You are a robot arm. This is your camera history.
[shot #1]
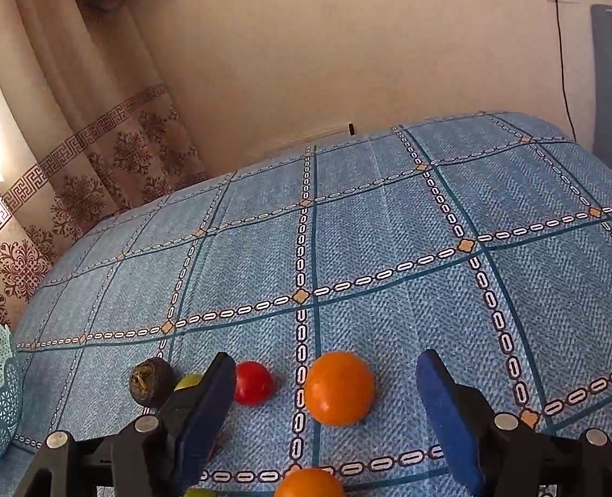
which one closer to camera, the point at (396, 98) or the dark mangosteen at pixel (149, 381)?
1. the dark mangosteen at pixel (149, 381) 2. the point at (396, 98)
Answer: 1
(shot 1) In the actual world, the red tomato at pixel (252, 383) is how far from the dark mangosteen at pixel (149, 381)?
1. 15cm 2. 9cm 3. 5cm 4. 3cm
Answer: 2
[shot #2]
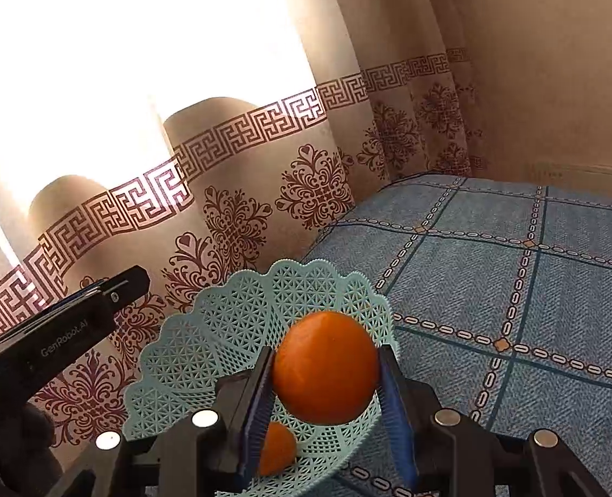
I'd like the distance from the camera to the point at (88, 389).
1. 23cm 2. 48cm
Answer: 1
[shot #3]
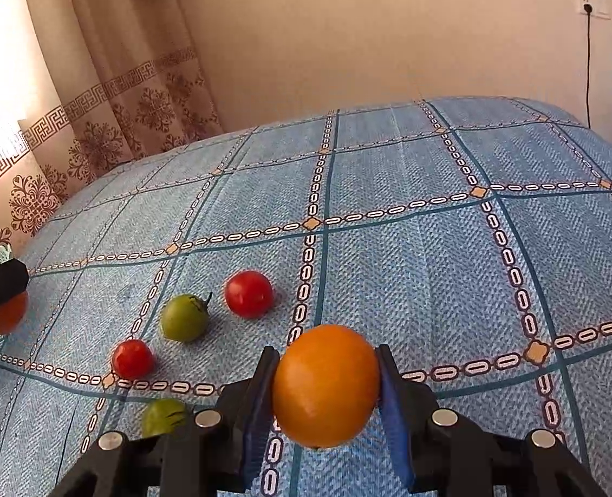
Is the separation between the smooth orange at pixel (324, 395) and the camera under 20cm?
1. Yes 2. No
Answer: 1
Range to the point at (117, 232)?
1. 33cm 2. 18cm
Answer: 1
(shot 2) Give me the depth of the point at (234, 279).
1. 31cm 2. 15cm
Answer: 1
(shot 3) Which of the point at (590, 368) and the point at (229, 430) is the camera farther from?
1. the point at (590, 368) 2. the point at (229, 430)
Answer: 1
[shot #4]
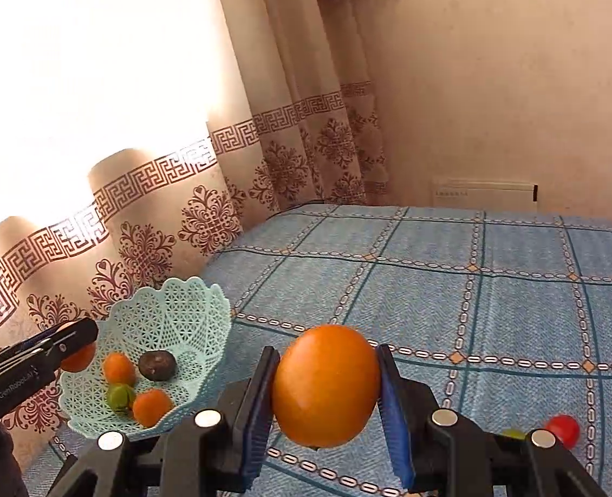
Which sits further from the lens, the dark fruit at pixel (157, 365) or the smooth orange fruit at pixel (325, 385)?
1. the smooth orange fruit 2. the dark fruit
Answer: 2
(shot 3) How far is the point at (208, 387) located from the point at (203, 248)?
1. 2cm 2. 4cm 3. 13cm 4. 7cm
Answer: 3
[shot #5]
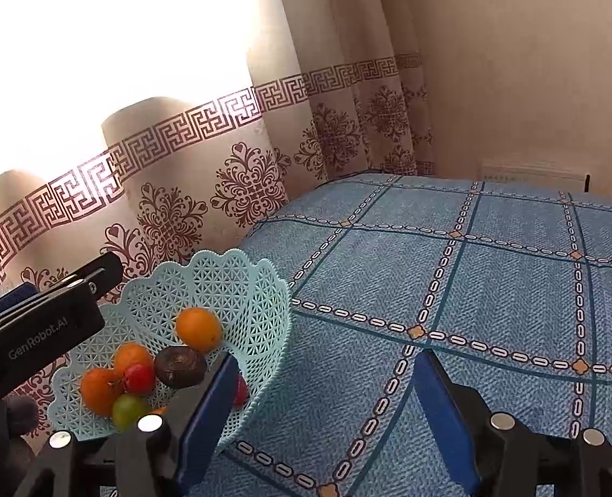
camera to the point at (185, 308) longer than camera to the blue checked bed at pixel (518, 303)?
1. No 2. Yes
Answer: 2
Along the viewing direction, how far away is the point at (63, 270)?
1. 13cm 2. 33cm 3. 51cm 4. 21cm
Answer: 2
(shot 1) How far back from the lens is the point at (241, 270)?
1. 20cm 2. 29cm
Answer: 2
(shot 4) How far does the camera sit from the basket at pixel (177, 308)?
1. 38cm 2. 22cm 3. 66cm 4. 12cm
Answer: 1
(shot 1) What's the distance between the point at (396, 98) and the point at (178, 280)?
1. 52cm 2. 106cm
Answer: 2
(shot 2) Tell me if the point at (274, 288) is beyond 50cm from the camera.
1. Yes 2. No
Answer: 2
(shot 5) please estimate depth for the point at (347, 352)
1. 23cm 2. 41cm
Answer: 1
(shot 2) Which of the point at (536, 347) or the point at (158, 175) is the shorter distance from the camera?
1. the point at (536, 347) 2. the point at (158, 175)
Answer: 1
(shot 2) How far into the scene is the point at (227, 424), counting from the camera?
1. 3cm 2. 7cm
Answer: 2
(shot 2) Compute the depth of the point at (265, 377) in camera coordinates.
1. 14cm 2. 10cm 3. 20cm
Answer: 2
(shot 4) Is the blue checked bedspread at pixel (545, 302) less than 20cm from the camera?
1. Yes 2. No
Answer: 2
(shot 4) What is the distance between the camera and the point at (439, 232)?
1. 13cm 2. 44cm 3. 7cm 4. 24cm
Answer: 2
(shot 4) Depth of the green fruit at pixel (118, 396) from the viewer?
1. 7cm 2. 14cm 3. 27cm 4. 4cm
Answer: 3
